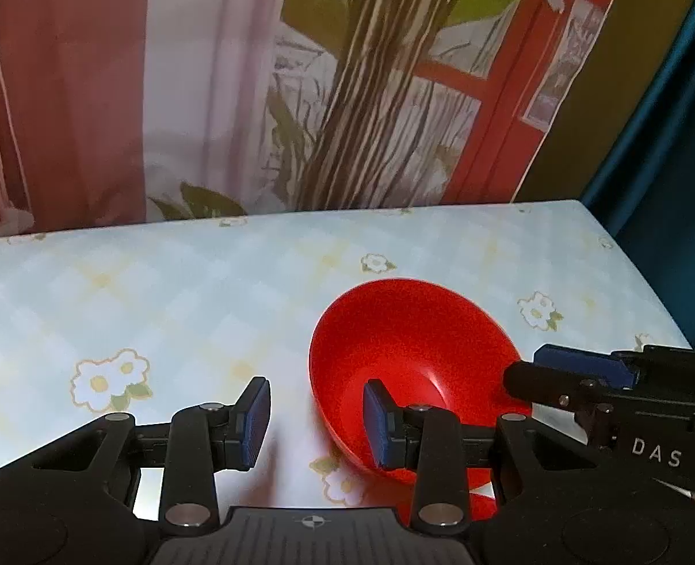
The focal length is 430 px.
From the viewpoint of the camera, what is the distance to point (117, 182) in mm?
325

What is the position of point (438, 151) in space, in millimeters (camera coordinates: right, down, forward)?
(87, -124, 389)

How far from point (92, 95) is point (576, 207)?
53.7 centimetres

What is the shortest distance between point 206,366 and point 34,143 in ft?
0.78

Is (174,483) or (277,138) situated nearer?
(174,483)

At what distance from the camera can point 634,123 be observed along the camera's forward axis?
0.52m

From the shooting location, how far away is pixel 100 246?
26.7 centimetres

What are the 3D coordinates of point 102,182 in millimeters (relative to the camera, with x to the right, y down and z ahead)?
(-209, -87, 320)

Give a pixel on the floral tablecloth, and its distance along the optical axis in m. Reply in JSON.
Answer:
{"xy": [92, 300], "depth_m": 0.234}

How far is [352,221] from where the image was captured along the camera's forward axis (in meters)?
0.35

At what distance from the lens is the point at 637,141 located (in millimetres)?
529

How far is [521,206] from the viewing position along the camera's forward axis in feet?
1.49

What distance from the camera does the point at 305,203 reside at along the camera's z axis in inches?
16.24

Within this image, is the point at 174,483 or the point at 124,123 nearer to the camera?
the point at 174,483

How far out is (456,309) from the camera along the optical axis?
24.2 centimetres

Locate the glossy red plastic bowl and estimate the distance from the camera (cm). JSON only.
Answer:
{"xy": [415, 358], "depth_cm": 25.3}

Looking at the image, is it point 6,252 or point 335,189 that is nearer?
point 6,252

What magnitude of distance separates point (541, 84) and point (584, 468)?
0.40 meters

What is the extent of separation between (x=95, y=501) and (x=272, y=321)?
8.18 inches
